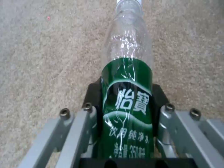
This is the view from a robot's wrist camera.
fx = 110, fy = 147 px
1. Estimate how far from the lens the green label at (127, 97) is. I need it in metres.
The green label at (127, 97) has a depth from the camera of 0.090 metres.
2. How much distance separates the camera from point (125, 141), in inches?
The estimated depth of point (125, 141) from the camera is 3.1 inches.
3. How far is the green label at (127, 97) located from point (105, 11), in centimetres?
distance from the green label at (127, 97) to point (105, 11) is roughly 20.3 centimetres
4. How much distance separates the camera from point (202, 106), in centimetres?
The camera sees point (202, 106) at a depth of 13.3 centimetres.
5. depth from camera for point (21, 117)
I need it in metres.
Along the camera's viewing axis, point (21, 117) is 0.165 metres out.
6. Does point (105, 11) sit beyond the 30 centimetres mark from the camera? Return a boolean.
False
